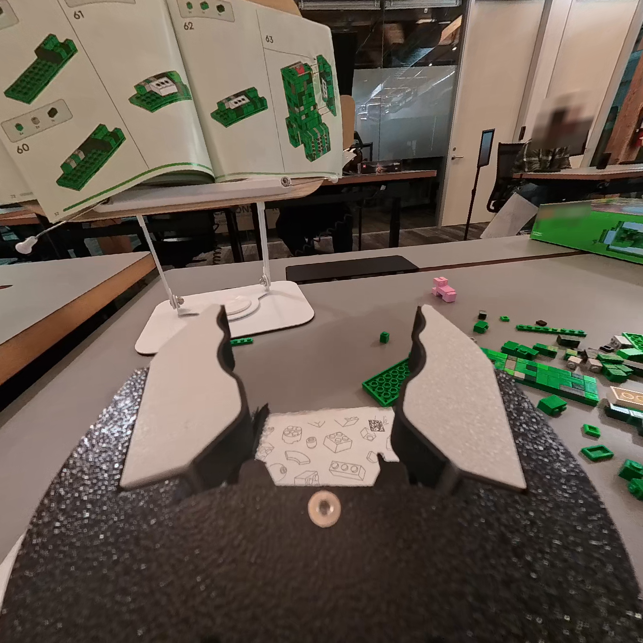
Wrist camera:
Relative to the camera, pixel (302, 105) sits at a depth of 34.1 cm.
Along the camera's viewing axis, pixel (133, 240) is 250.2 cm out.
The additional distance from the camera to pixel (76, 81), beyond pixel (489, 477), is 17.1 cm.
Relative to the camera, pixel (620, 288) sits at a depth of 39.3 cm.
